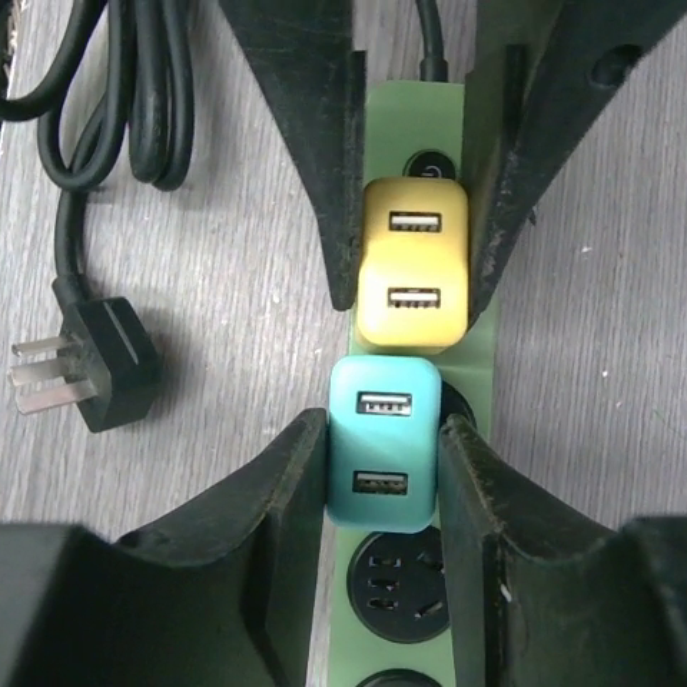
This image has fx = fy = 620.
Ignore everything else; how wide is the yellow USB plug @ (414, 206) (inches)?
1.0 inches.
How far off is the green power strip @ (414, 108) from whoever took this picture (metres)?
0.192 metres.
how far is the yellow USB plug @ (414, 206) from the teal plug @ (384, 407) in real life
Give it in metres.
0.047 metres.
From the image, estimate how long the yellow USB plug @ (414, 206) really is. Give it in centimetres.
4.1 centimetres.
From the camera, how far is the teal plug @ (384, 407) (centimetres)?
14.1 centimetres.
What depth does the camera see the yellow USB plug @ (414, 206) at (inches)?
5.7 inches.
